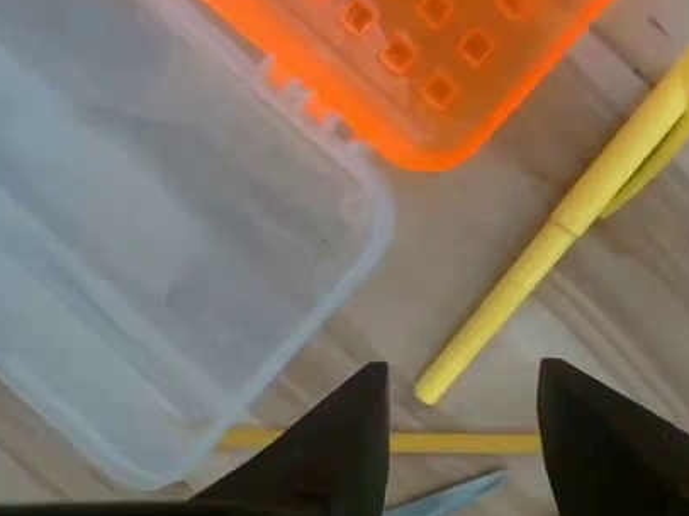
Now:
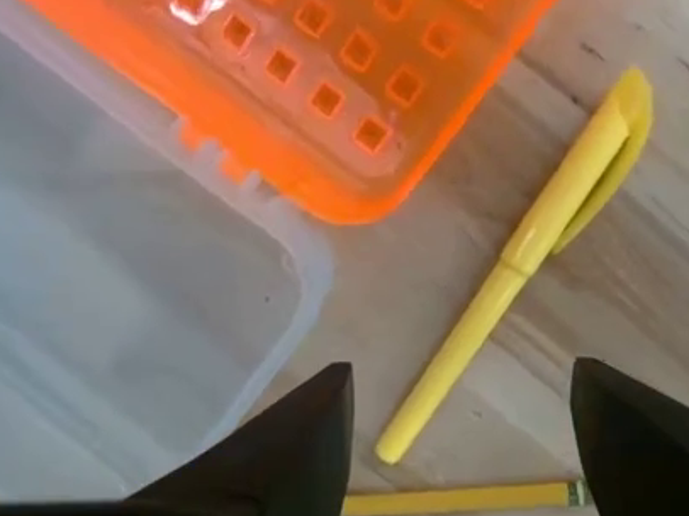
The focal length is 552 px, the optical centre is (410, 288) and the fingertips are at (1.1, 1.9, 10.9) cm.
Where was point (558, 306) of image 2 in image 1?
[601, 269]
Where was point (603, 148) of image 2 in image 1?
[660, 121]
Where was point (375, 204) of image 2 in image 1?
[442, 155]
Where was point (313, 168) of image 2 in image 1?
[385, 116]
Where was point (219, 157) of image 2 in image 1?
[304, 95]
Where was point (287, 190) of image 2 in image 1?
[364, 134]
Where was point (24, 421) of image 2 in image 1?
[82, 340]
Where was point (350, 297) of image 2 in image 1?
[408, 242]
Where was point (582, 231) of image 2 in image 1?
[632, 199]
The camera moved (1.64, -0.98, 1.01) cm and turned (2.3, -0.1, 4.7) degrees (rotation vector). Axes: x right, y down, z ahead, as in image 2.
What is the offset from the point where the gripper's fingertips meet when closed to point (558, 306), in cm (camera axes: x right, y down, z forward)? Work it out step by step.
Match in image 1: (601, 269)
Lens distortion: small
With the camera's turn undone = (601, 269) rotated by (-2.3, 0.1, -4.7) degrees = (601, 276)
Disparity in x = 601 - 558 = 43 px
Pixels from centre = 601 - 410 = 191 px
Depth = (focal length × move right - pixels from centre × move ahead) / disparity = (552 × 1.64 - 191 × 1.01) / 43 = (905.28 - 192.91) / 43 = 712.37 / 43 = 16.6 cm
Right of the camera = (x - centre x) × depth / focal length = (558 - 410) × 16.6 / 552 = 4.5 cm
Down from the camera = (y - centre y) × depth / focal length = (306 - 288) × 16.6 / 552 = 0.5 cm
From the fingertips = (right, down, depth) - fingertips = (4.5, 0.5, 16.6) - (1.1, 1.9, 10.9) = (3.4, -1.4, 5.7) cm
Between the fingers? no
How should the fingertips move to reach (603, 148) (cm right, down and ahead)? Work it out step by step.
Match in image 1: (660, 121)
Lens distortion: small
With the camera's turn undone = (660, 121) rotated by (-2.3, 0.1, -4.7) degrees = (645, 125)
Disparity in x = 645 - 603 = 42 px
Pixels from centre = 645 - 410 = 235 px
Depth = (focal length × move right - pixels from centre × move ahead) / disparity = (552 × 1.64 - 235 × 1.01) / 42 = (905.28 - 237.35) / 42 = 667.93 / 42 = 15.9 cm
Right of the camera = (x - centre x) × depth / focal length = (603 - 410) × 15.9 / 552 = 5.6 cm
Down from the camera = (y - centre y) × depth / focal length = (148 - 288) × 15.9 / 552 = -4.0 cm
From the fingertips = (right, down, depth) - fingertips = (5.6, -4.0, 15.9) - (1.1, 1.9, 10.9) = (4.5, -5.9, 5.0) cm
Between the fingers? no
